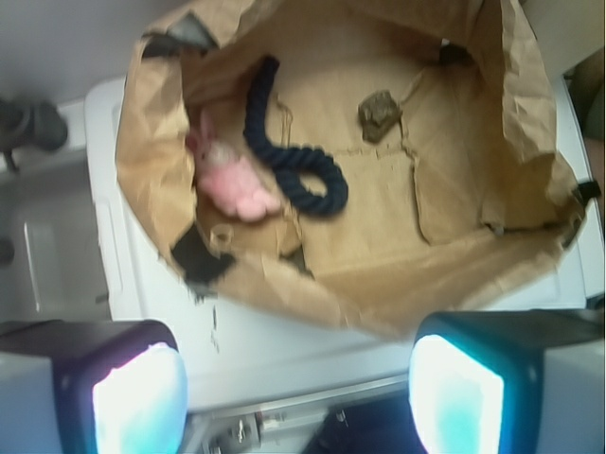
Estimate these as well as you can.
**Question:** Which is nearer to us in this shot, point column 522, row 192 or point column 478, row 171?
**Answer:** Point column 522, row 192.

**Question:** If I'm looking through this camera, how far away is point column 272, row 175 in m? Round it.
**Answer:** Around 0.25 metres.

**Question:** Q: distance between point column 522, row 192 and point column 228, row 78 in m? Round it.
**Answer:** Around 0.25 metres.

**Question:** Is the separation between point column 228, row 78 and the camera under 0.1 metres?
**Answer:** No.

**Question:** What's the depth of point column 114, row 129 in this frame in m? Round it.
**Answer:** Around 0.27 metres.

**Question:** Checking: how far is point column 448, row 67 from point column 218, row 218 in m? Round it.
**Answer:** Around 0.24 metres.

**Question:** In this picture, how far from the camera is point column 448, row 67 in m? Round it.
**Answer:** Around 0.26 metres.

